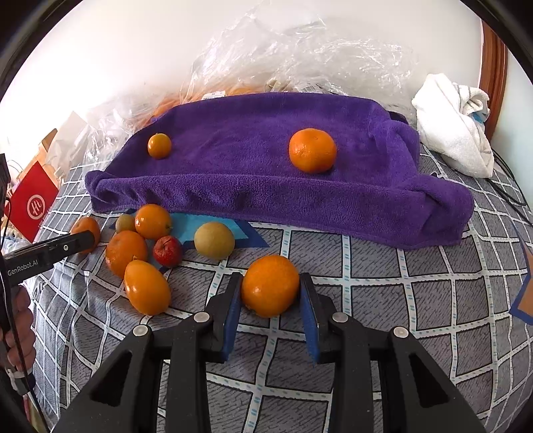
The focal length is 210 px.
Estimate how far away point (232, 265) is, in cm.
13.9
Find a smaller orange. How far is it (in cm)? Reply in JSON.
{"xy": [160, 145], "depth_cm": 21.8}
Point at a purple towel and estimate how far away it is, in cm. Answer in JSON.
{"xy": [228, 166], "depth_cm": 20.3}
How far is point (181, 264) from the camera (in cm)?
14.2
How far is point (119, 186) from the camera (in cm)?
16.4
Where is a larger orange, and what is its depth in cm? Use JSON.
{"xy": [270, 281], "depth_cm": 10.1}
